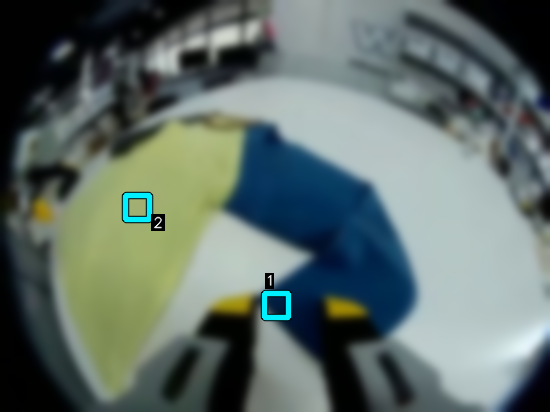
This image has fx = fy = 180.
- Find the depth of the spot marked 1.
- approximately 11.6 centimeters
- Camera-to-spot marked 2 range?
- approximately 16.4 centimeters
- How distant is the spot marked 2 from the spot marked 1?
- approximately 19.2 centimeters
